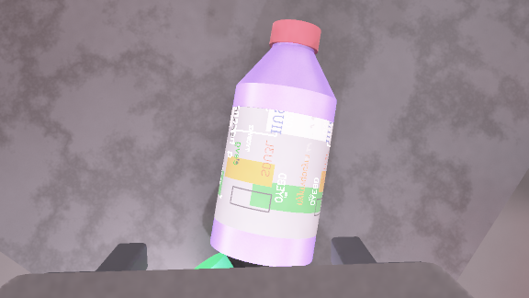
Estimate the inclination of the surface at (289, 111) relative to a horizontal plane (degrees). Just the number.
3
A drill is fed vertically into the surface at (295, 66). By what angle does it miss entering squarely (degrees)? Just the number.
34
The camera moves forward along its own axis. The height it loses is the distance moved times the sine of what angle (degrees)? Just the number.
88
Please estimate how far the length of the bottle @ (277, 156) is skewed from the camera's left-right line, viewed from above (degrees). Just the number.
81
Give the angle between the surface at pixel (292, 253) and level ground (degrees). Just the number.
30
